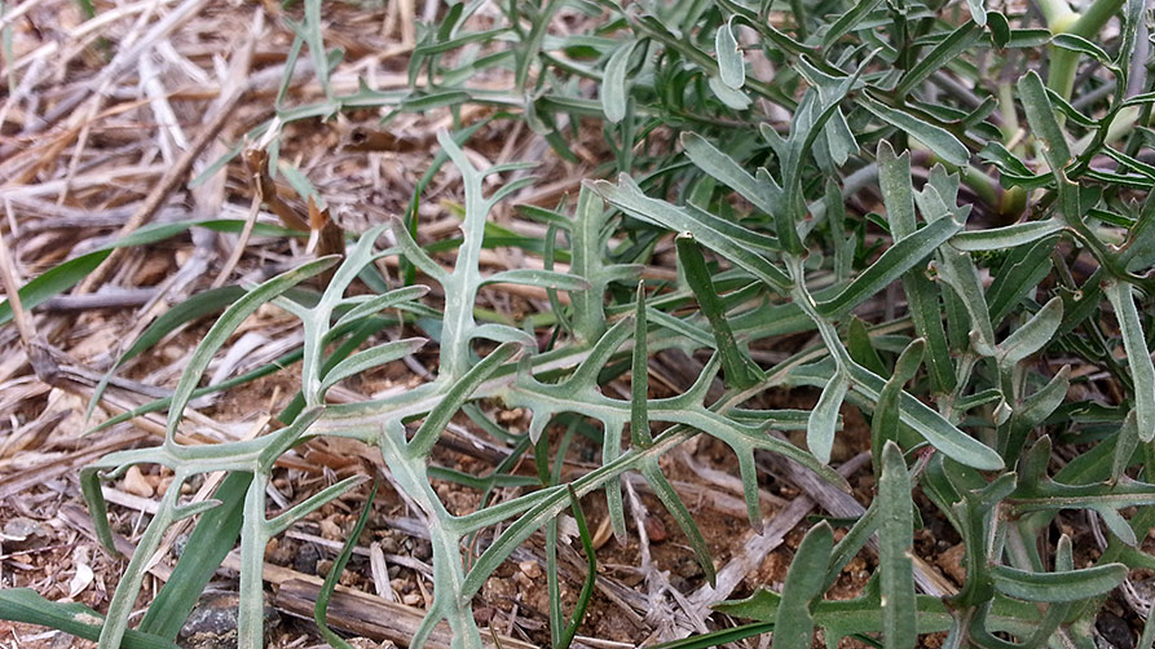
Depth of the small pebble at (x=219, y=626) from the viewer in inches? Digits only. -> 9.7
